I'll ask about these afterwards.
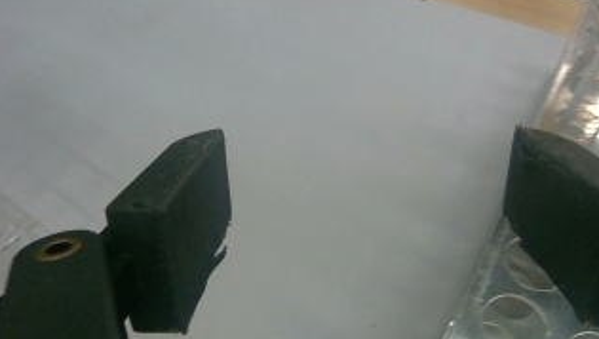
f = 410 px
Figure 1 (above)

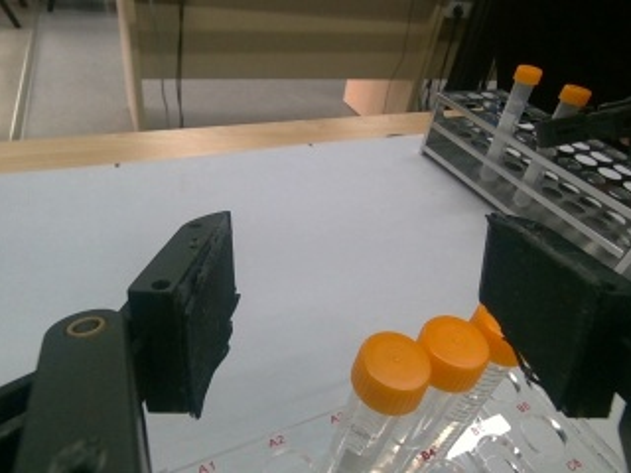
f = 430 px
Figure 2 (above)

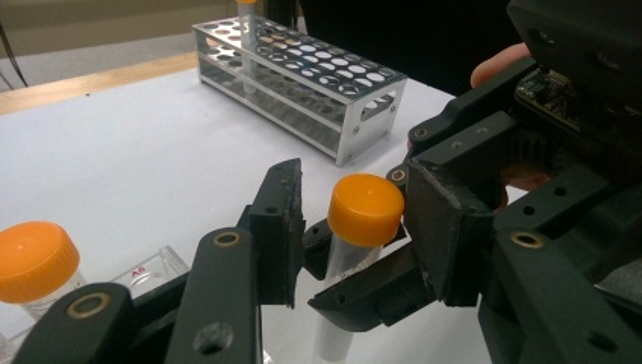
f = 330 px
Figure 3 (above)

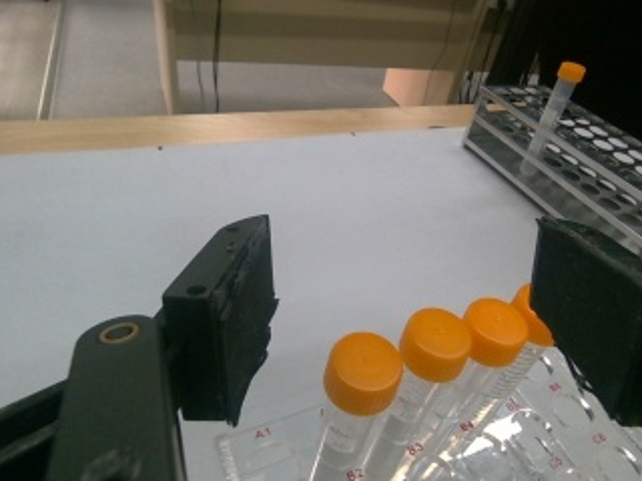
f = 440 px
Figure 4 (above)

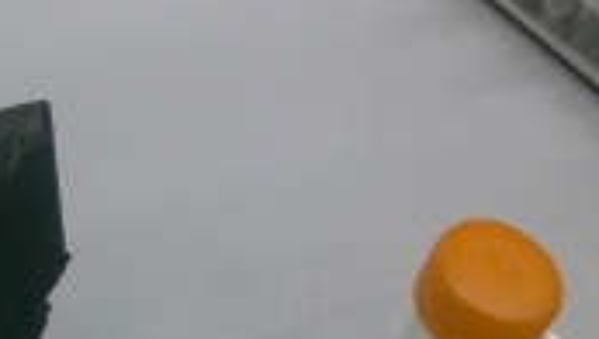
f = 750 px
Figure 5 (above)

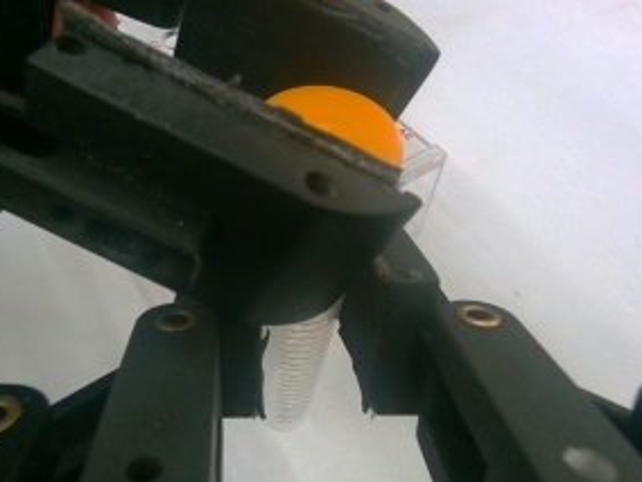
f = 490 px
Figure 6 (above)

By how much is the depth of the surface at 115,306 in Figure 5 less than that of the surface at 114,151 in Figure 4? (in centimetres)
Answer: 15.8 cm
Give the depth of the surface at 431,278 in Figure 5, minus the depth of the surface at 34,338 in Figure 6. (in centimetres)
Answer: -7.1 cm
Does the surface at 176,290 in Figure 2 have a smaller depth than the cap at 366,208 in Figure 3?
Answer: yes
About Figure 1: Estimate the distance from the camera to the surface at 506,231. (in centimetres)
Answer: 13.5 cm
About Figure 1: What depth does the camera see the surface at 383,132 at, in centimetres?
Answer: 26.5 cm
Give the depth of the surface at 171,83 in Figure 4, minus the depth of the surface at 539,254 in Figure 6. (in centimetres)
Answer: 134.1 cm
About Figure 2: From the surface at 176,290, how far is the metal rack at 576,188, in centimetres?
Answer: 37.0 cm
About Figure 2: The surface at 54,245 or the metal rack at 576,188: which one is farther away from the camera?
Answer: the metal rack at 576,188
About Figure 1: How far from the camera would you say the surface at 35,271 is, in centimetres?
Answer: 6.6 cm
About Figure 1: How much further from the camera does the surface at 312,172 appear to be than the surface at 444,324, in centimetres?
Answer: 6.4 cm
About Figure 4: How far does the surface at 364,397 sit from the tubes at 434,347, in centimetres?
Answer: 2.6 cm
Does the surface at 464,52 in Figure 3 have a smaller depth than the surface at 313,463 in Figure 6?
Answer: no
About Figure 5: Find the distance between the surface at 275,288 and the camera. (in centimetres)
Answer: 25.7 cm
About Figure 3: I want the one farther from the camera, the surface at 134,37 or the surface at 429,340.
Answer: the surface at 134,37
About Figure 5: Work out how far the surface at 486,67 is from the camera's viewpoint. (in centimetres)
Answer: 37.3 cm
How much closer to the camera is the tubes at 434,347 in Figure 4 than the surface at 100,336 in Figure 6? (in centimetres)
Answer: 6.9 cm
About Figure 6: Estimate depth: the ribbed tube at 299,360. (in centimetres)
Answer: 12.3 cm
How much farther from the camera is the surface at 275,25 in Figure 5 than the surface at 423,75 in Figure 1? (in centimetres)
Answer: 6.9 cm
